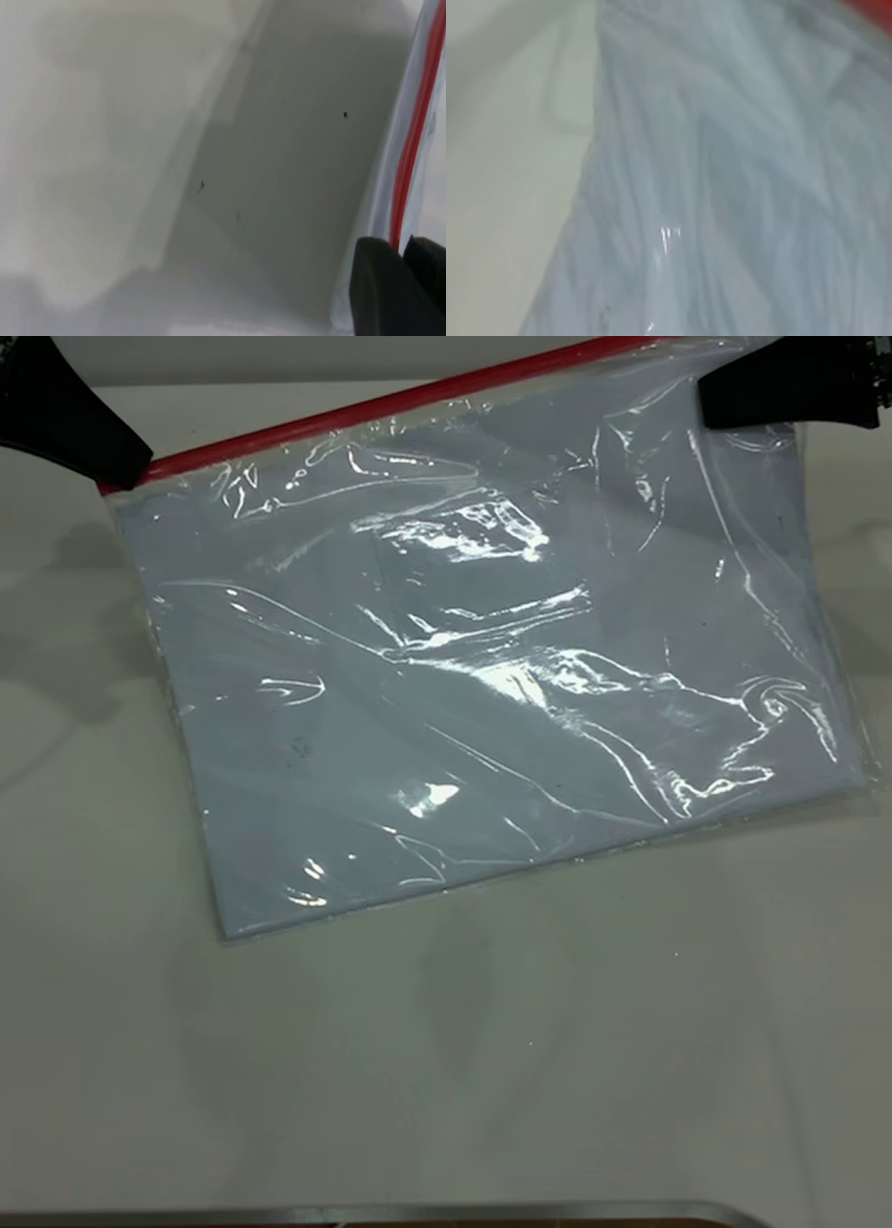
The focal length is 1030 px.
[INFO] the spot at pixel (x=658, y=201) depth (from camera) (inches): 15.7
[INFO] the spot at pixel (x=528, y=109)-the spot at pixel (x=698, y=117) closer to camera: spot at pixel (x=698, y=117)
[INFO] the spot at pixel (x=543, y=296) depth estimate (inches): 16.7
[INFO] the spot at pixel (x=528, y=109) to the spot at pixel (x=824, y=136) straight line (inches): 8.2
